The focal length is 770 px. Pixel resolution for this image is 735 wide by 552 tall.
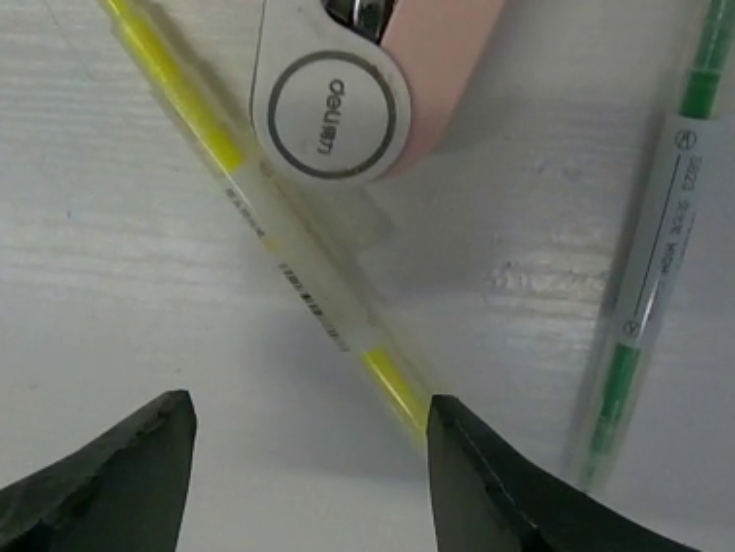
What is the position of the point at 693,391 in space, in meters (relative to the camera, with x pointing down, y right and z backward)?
(0.026, 0.074, -0.174)

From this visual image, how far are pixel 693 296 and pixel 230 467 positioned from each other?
11.6 centimetres

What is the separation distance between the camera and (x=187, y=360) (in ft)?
0.584

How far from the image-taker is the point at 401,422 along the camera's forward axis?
18.3 cm

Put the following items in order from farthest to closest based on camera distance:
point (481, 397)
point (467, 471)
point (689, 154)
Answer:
1. point (481, 397)
2. point (689, 154)
3. point (467, 471)

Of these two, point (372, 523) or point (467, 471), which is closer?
point (467, 471)

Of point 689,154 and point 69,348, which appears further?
point 69,348

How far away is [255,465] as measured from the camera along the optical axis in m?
0.191

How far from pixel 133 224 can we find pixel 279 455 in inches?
2.67

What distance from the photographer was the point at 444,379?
176 millimetres

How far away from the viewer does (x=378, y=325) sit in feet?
0.558

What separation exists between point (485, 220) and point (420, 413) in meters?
0.049

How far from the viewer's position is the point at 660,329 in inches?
6.49

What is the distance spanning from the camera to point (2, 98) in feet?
0.502

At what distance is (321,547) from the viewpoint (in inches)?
7.95

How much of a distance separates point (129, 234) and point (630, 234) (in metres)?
0.106

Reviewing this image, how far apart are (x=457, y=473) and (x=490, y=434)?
1.0cm

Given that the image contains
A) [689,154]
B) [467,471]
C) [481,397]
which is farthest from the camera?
[481,397]

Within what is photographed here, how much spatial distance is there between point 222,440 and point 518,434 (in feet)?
0.238

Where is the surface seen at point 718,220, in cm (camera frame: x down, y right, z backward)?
(-1.1, 7.0, -15.6)

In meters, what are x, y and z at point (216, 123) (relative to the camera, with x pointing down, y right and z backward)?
(-0.030, -0.029, -0.149)

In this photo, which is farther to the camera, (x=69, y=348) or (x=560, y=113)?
(x=69, y=348)

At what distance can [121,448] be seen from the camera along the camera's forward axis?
0.108 meters
